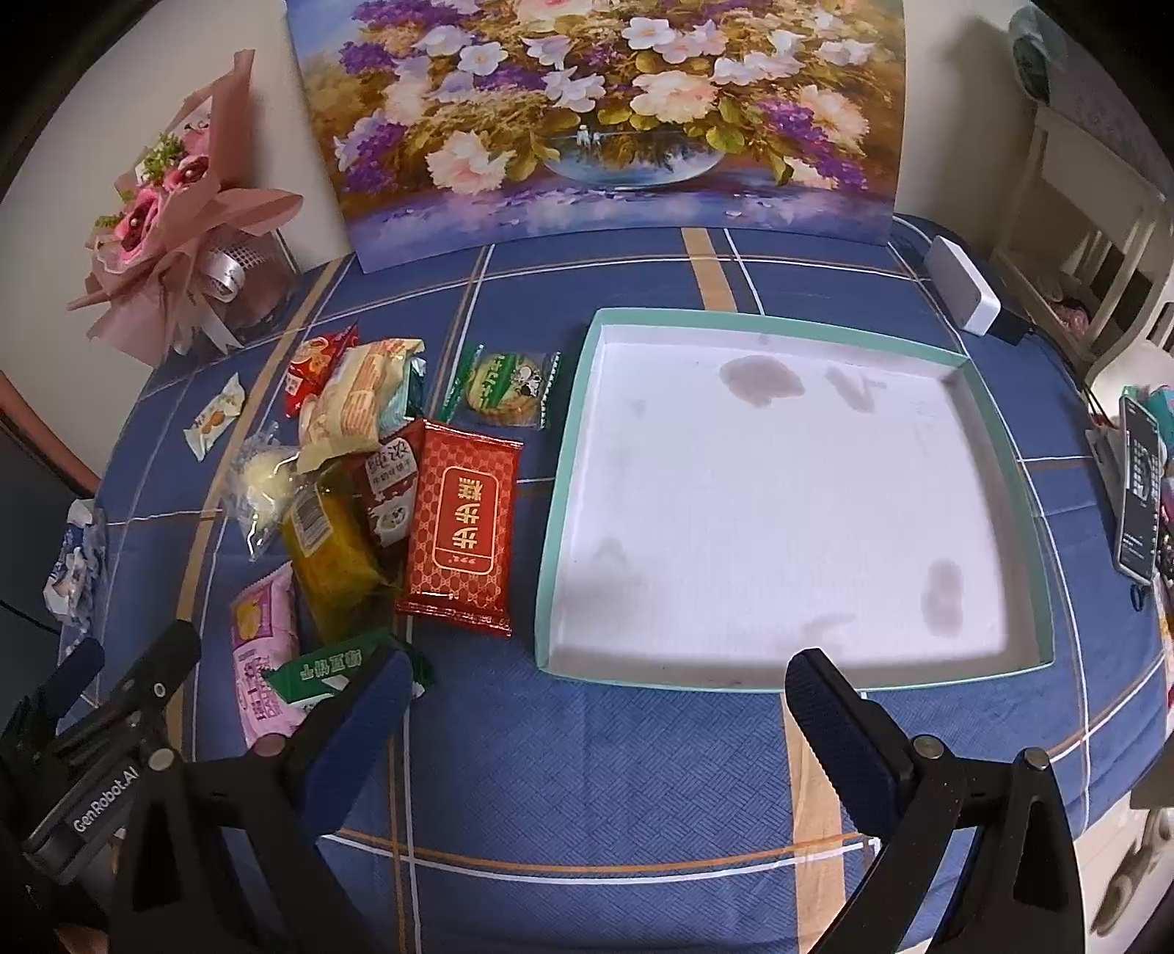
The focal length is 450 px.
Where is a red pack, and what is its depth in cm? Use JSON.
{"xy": [312, 365], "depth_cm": 27.6}
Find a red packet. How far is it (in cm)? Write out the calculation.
Location: (462, 521)
Opposite edges: (412, 520), (511, 535)
Span in pixels = √((511 − 412)² + (535 − 520)²) = 100 px
True span ≈ 5.4 cm
Depth = focal length × true span / span in pixels = 450 × 5.4 / 100 = 24.3 cm
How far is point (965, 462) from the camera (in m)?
0.235
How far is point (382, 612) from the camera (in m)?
0.235
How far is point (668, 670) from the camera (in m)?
0.206
